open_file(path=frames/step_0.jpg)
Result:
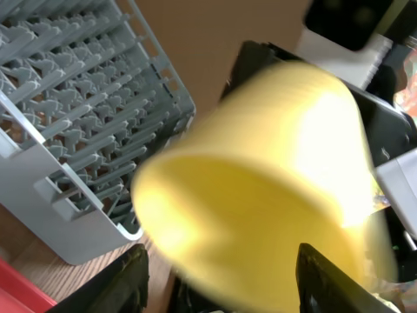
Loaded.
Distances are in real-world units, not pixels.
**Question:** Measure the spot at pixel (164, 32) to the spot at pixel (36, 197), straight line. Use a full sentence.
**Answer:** Measured in 3D, the distance from the spot at pixel (164, 32) to the spot at pixel (36, 197) is 54.3 centimetres.

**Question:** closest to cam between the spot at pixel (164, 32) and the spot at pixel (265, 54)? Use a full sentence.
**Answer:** Measured from the camera, the closer of the spot at pixel (164, 32) and the spot at pixel (265, 54) is the spot at pixel (265, 54).

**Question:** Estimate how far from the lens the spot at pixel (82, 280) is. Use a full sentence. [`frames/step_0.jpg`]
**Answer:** As far as I can tell, the spot at pixel (82, 280) is 38.7 centimetres from the camera.

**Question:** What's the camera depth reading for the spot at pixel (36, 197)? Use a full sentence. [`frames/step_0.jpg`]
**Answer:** As far as I can tell, the spot at pixel (36, 197) is 32.7 centimetres from the camera.

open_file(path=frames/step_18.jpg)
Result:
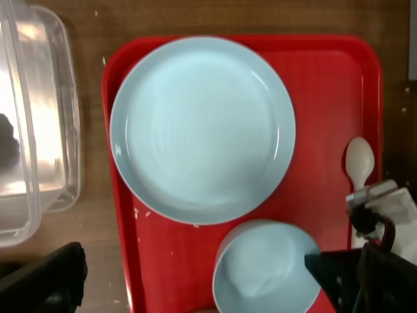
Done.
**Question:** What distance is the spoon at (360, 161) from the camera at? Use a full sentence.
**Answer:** The spoon at (360, 161) appears at a camera distance of 32.3 centimetres.

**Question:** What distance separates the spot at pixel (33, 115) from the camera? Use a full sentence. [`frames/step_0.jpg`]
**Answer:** As far as I can tell, the spot at pixel (33, 115) is 38.1 centimetres from the camera.

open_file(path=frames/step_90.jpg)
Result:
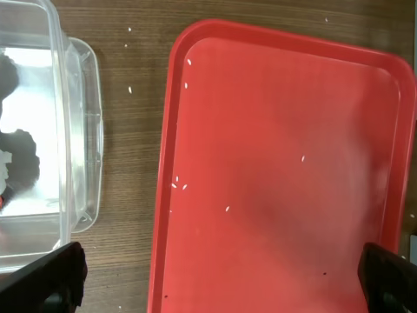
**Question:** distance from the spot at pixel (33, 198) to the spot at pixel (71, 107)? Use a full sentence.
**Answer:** In the real scene, the spot at pixel (33, 198) and the spot at pixel (71, 107) are separated by 10.0 centimetres, point to point.

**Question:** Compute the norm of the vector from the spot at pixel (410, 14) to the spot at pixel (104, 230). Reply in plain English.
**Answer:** Straight-line distance, the spot at pixel (410, 14) to the spot at pixel (104, 230): 45.1 centimetres.

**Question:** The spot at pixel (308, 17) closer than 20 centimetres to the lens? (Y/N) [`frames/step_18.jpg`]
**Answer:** N.

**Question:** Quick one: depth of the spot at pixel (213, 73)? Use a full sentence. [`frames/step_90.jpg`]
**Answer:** The spot at pixel (213, 73) appears at a camera distance of 30.6 centimetres.

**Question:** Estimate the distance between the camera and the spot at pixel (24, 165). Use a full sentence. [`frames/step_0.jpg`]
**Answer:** The distance between the lens and the spot at pixel (24, 165) is 30.8 centimetres.

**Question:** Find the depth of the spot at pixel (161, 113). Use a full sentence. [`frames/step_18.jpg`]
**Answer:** The spot at pixel (161, 113) sits 28.7 centimetres from the camera.

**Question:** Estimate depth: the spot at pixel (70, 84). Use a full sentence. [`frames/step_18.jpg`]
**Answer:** Along the camera's viewing axis, the spot at pixel (70, 84) is 27.5 centimetres out.

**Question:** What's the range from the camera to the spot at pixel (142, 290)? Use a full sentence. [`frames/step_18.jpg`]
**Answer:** Seen from the camera, the spot at pixel (142, 290) lies at a depth of 31.2 centimetres.

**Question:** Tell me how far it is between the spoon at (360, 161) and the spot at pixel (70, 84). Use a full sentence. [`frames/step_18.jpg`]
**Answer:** The spoon at (360, 161) and the spot at pixel (70, 84) are 32.4 centimetres apart.

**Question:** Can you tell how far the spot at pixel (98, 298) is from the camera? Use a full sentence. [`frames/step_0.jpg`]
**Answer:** As far as I can tell, the spot at pixel (98, 298) is 6.2 centimetres from the camera.

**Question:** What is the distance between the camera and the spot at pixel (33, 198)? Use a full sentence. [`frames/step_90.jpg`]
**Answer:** Relative to the camera, the spot at pixel (33, 198) sits at a depth of 28.7 centimetres.

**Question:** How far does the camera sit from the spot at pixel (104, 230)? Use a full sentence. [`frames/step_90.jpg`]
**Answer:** The spot at pixel (104, 230) lies at roughly 30.2 centimetres from the camera.

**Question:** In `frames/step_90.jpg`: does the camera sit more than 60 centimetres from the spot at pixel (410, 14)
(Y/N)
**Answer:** N.

